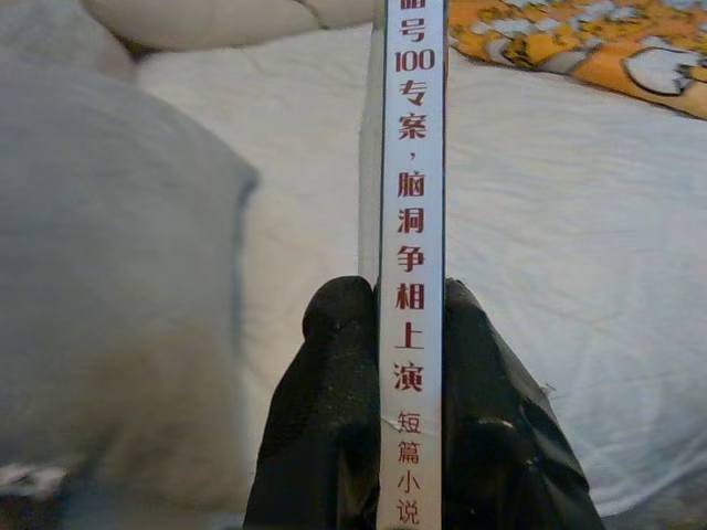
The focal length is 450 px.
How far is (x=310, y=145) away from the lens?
61.1cm

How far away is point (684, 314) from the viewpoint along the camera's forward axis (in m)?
0.373

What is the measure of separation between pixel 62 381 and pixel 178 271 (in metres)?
0.087

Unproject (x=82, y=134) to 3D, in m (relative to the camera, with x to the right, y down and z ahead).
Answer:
(-0.180, -0.088, 0.288)

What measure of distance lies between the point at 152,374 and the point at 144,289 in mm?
47

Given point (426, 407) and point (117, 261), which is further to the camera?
point (117, 261)

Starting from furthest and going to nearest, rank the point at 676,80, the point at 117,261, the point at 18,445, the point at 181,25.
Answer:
the point at 181,25 > the point at 676,80 > the point at 117,261 > the point at 18,445

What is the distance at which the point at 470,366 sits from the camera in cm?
6.4

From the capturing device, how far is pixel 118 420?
21.6cm

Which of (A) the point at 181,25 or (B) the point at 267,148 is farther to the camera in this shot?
(A) the point at 181,25

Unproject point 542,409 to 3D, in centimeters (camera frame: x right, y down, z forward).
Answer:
(2.5, 1.9, 6.1)

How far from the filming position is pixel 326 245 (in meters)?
0.441

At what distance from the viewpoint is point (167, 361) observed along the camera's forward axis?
0.232 meters

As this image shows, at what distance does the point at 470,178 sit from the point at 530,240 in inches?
5.04

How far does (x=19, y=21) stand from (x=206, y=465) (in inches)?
25.22

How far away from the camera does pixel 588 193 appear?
19.67 inches

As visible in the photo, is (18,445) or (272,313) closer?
(18,445)

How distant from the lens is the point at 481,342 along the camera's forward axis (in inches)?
2.69

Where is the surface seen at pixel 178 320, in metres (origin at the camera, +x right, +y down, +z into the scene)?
(-0.100, 0.028, 0.247)

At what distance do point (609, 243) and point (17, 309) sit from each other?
0.463 meters

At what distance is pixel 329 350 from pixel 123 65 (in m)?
0.976

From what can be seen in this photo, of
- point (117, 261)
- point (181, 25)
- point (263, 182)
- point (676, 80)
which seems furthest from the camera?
point (181, 25)

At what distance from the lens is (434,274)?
0.227ft
